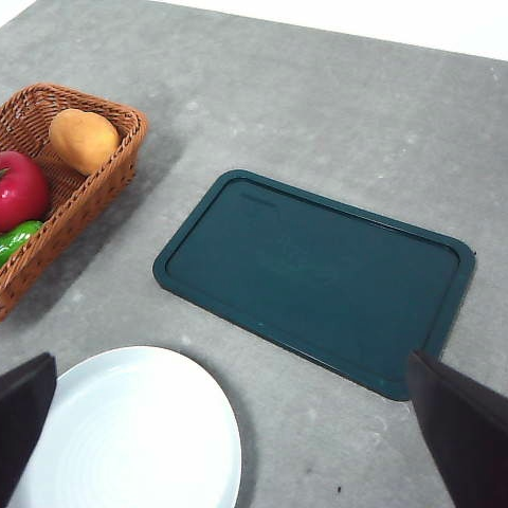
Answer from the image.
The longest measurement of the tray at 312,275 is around 270mm.
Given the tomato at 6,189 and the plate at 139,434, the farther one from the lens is the tomato.
